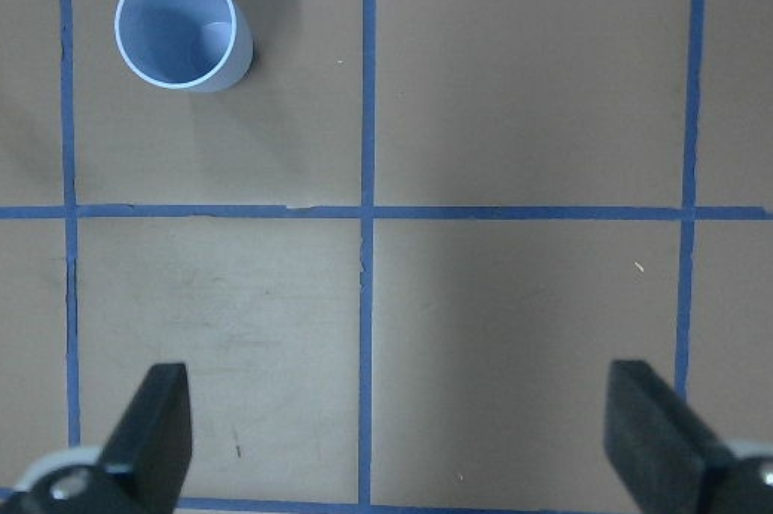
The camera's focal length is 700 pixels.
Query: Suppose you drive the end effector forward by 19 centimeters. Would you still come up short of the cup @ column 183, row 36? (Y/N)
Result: Y
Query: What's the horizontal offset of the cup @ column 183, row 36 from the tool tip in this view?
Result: 14.5 centimeters left
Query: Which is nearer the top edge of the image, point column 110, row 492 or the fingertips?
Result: the fingertips
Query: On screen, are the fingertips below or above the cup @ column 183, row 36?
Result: below
